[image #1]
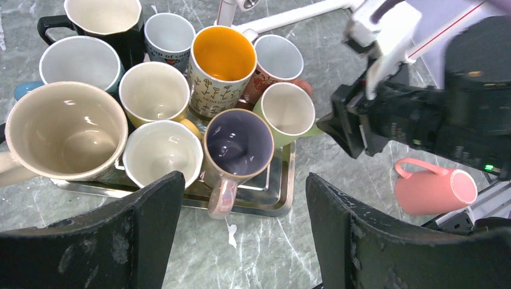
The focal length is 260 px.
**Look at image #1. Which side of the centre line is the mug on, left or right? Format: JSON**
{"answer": "right"}

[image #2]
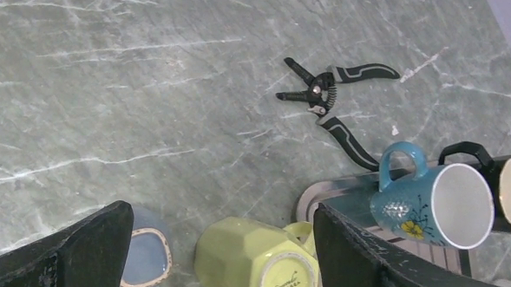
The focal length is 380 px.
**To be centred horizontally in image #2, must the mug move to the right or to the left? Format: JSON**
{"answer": "left"}

